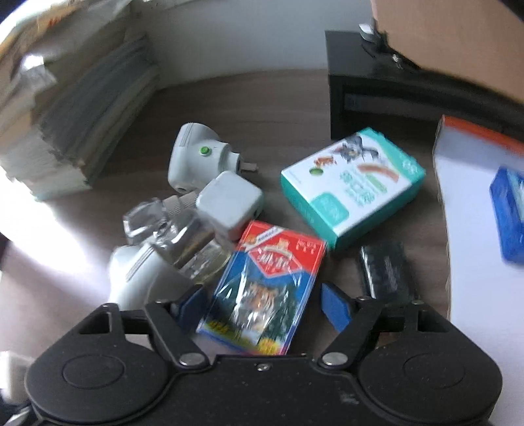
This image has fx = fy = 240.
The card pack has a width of 5.8 cm.
